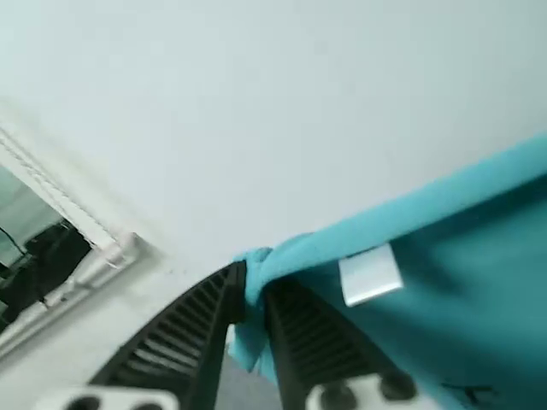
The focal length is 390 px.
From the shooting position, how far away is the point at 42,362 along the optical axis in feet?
2.36

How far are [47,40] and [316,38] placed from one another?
0.31 meters

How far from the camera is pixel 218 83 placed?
1.527 ft

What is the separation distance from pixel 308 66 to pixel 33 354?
0.70 meters

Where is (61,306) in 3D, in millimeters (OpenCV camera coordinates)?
(-331, 158, 610)

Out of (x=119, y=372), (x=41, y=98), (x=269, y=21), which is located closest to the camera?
(x=119, y=372)

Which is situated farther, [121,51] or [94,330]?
[94,330]

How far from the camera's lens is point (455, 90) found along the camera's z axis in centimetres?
46.4

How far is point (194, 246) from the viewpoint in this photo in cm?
58.1

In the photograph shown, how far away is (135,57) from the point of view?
45.3 centimetres

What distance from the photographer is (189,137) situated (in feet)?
1.64

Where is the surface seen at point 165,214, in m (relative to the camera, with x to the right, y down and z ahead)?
(-0.153, 0.013, 0.555)

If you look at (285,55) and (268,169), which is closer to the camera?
(285,55)

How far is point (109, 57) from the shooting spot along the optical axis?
0.45 metres

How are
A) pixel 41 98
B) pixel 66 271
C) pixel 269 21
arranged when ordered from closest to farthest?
1. pixel 269 21
2. pixel 41 98
3. pixel 66 271

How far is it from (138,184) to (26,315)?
1.067ft

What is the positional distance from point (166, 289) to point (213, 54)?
0.37 meters

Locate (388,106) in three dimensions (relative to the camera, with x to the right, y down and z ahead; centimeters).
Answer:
(14.3, -12.3, 47.5)

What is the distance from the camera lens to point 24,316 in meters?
0.64

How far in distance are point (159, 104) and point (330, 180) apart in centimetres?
24.1

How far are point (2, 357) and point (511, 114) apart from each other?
2.935 ft

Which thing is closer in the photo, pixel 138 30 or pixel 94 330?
pixel 138 30

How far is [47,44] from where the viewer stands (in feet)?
1.46
